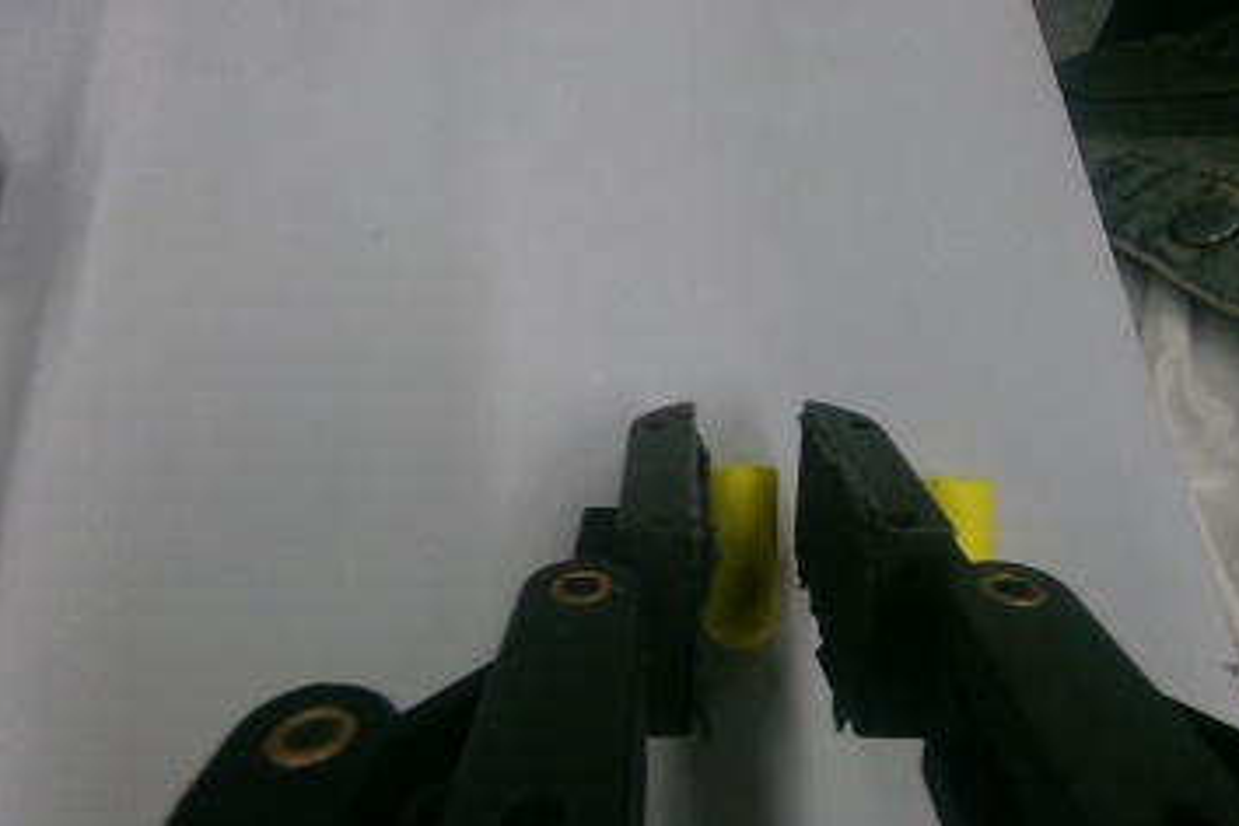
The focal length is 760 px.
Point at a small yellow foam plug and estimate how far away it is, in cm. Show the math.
Pixel: (740, 610)
Edges: (742, 467), (742, 649)
Size in pixels = 649 - 467 = 182 px
True size ≈ 2.4 cm
Distance from the camera = focal length * true size / size in pixels = 760 * 2.4 / 182 = 10.0 cm
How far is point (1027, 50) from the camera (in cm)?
15.5
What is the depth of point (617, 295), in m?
0.13
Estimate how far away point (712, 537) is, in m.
0.09
